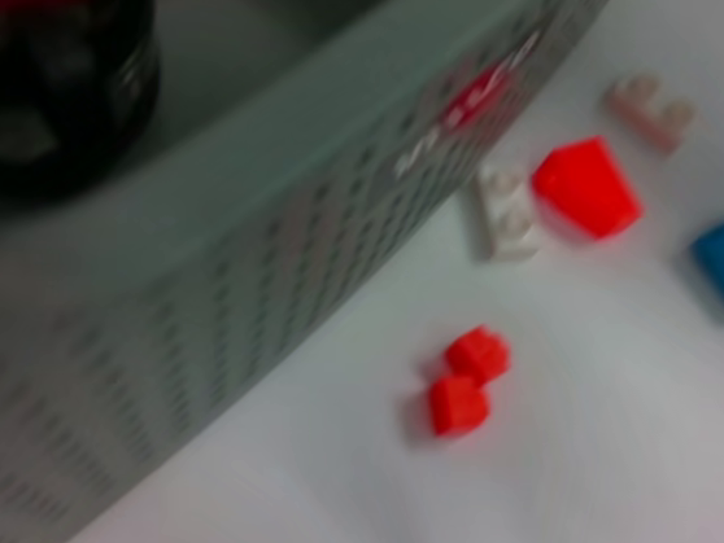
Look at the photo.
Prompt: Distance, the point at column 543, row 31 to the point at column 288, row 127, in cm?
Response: 9.5 cm

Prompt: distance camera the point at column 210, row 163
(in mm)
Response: 87 mm

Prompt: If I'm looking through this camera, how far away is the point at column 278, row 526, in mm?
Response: 216 mm

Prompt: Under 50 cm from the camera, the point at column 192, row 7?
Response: yep

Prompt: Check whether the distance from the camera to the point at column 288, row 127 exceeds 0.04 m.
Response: yep

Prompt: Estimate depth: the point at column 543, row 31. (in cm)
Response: 16.6 cm

